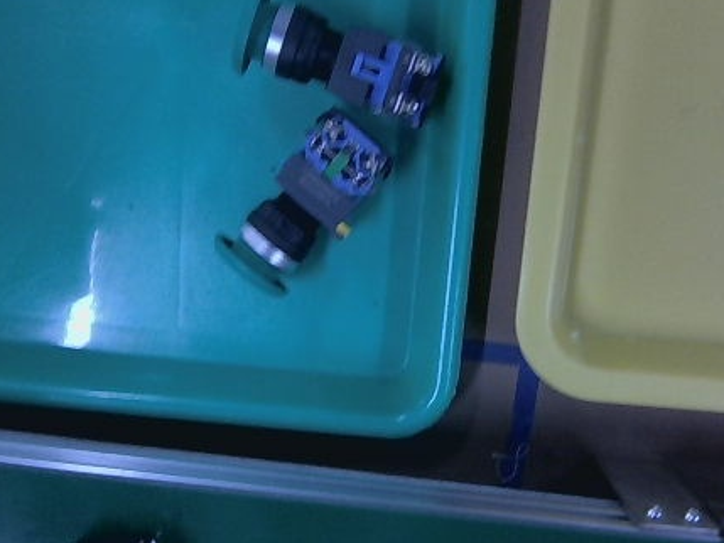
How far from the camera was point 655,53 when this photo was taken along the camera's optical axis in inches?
11.90

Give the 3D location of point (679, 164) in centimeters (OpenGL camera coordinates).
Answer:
(12.6, 4.3, -31.0)

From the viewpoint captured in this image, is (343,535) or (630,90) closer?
(343,535)

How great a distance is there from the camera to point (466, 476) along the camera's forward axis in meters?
0.336

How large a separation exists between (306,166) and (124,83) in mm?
83

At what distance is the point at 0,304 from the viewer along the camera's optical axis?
34.2 centimetres

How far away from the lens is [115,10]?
317 millimetres

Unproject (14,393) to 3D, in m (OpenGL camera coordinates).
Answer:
(-0.139, -0.049, -0.316)

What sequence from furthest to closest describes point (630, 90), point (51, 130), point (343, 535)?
point (51, 130) > point (630, 90) > point (343, 535)

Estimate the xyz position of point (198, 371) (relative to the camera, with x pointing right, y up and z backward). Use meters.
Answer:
(-0.069, -0.042, -0.331)

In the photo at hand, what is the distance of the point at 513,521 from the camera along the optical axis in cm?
27.6

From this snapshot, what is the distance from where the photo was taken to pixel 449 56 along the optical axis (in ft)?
0.999

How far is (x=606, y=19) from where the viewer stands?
29.8cm

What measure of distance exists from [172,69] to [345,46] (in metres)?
0.074

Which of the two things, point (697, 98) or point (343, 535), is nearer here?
point (343, 535)

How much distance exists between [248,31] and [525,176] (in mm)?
122

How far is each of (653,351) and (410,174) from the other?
0.120m

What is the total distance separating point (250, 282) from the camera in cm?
33.2

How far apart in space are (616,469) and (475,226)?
0.113 m

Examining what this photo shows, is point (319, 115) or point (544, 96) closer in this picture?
point (544, 96)

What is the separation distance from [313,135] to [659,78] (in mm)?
136

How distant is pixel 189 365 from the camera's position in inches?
13.24

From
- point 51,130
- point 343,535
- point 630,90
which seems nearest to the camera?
point 343,535
